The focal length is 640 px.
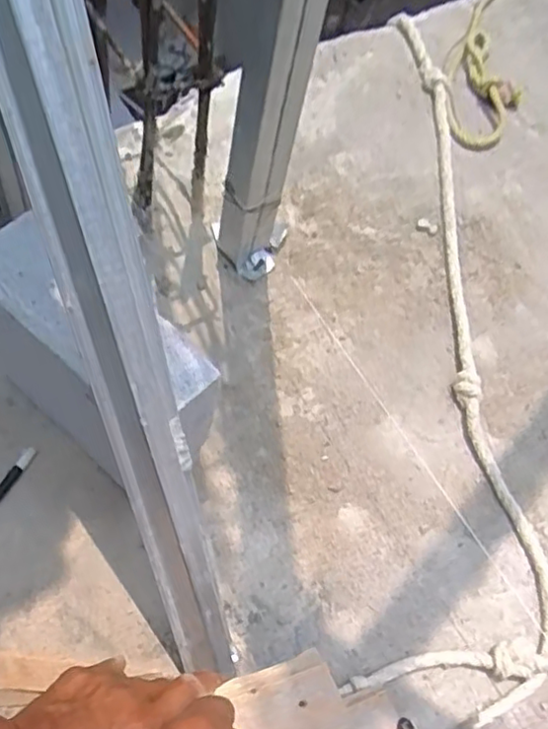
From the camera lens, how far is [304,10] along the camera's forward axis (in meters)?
0.501

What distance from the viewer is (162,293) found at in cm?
66.8

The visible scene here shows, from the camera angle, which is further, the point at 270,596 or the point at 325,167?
the point at 325,167

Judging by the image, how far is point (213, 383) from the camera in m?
0.447

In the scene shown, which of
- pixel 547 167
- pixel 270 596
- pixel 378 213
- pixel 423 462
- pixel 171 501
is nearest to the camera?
pixel 171 501

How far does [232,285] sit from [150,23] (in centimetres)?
22.9

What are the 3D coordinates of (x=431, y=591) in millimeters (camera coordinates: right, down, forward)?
(136, 200, 548)

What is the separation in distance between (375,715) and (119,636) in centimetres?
21.3

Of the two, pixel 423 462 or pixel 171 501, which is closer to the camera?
pixel 171 501

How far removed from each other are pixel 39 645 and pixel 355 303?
0.454 metres

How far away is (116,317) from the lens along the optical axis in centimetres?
32.1

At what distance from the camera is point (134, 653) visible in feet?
1.557

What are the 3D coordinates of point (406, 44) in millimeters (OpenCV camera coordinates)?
(142, -353, 905)

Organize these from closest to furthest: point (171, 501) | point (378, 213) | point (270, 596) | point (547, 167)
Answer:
1. point (171, 501)
2. point (270, 596)
3. point (378, 213)
4. point (547, 167)

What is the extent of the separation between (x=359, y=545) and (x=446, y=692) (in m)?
0.141

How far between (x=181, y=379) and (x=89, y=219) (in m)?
0.158

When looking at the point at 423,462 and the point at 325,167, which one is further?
the point at 325,167

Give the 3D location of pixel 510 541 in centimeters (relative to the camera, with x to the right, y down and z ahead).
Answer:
(20.9, 16.4, 58.6)

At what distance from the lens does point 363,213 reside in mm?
765

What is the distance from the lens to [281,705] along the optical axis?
0.357 m

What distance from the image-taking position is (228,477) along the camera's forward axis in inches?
22.67

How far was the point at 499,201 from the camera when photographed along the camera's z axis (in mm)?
811

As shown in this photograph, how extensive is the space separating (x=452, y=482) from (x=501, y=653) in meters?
0.158
